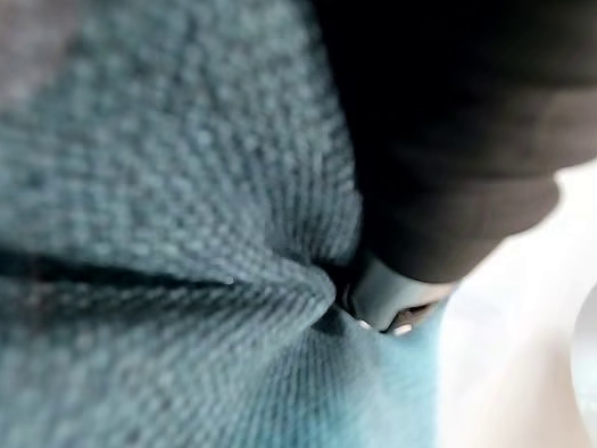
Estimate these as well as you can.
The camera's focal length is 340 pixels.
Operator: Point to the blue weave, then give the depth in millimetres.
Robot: (143, 251), 59 mm
